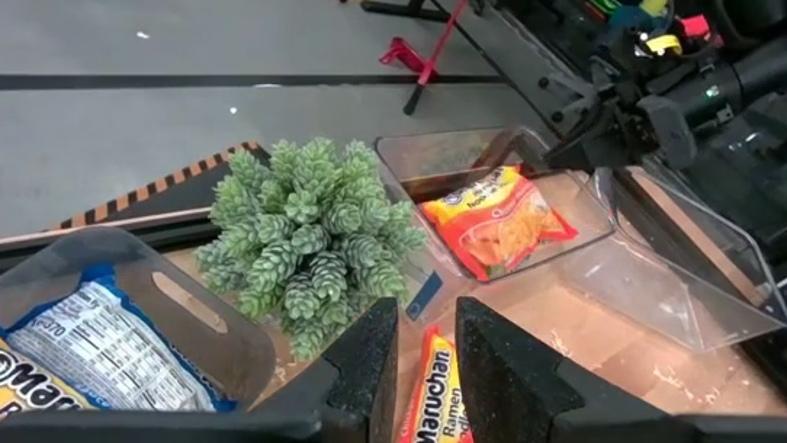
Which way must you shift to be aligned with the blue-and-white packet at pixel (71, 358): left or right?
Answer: left
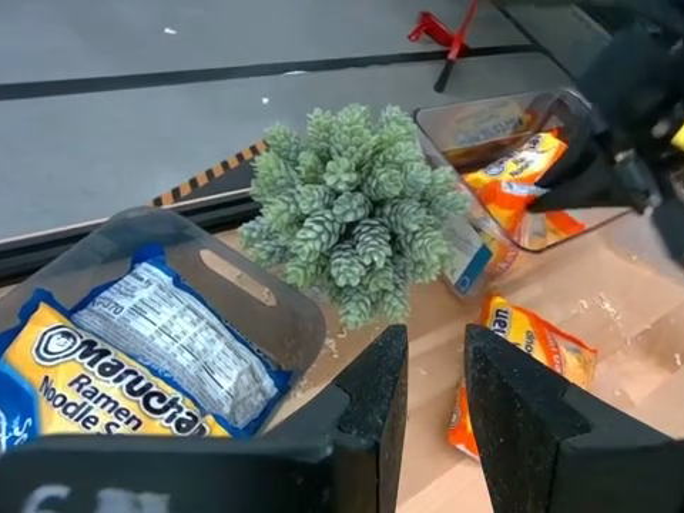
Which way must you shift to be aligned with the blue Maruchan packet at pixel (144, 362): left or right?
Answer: left
